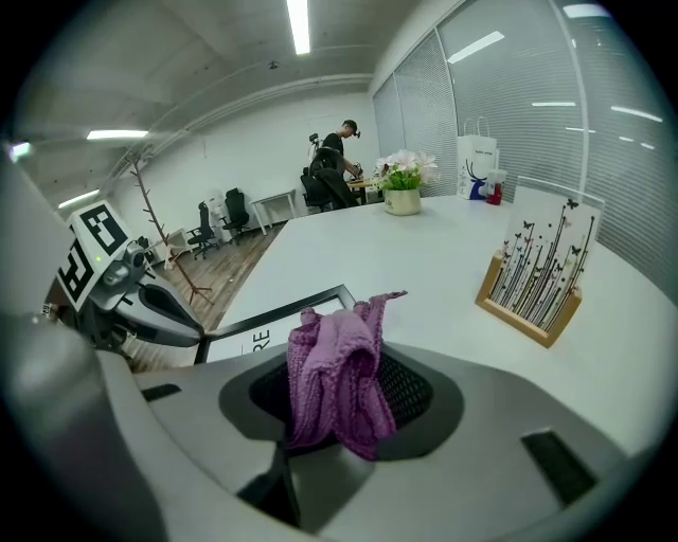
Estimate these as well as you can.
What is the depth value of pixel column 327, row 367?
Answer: That's 2.4 inches.
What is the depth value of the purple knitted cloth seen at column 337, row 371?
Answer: That's 2.4 inches.
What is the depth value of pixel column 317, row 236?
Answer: That's 16.8 inches.
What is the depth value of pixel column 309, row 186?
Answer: That's 122.8 inches.
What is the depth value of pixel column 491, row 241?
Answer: That's 10.2 inches.
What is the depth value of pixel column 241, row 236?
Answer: That's 142.2 inches.
